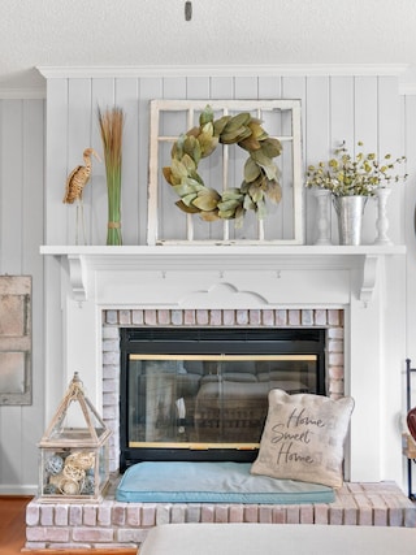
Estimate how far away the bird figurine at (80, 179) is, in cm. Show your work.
Edge pixels: (91, 147), (67, 204)
Physical size: about 30.7 cm
Size in the image = sqrt((91 - 67)^2 + (204 - 147)^2) = 62 px
Focal length: about 660 px
Depth = focal length * physical size / size in the image = 660 * 30.7 / 62 = 326.8 cm
